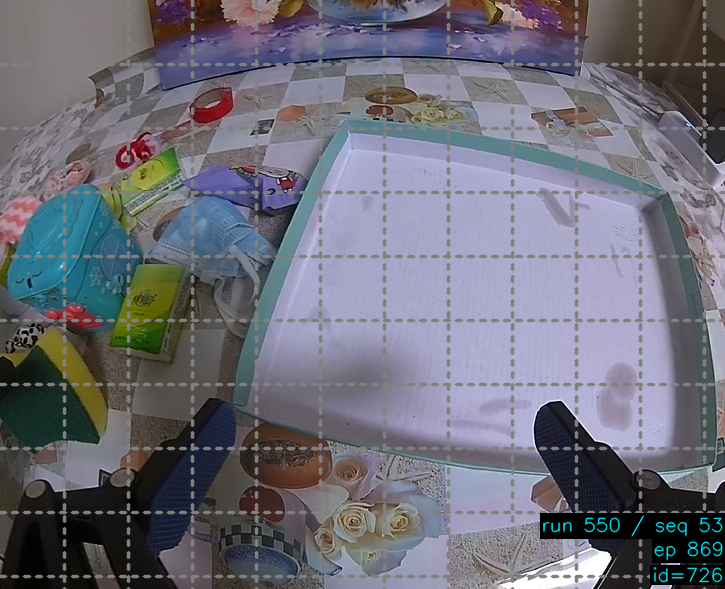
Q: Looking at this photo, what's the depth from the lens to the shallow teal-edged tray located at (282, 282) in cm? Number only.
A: 21.2
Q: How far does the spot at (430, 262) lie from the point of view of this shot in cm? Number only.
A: 23.1
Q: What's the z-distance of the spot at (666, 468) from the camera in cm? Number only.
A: 14.9
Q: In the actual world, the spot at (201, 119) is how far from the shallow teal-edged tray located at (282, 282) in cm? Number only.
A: 26.2
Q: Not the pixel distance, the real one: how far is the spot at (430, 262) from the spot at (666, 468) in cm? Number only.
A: 21.8
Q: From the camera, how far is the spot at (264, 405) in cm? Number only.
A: 19.3
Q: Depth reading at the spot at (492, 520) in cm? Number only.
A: 15.6
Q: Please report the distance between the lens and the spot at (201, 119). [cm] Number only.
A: 33.8
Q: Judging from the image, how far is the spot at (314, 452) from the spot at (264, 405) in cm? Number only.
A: 3.9
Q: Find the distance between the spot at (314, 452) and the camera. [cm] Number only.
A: 18.2
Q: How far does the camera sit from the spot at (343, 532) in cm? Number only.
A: 16.0
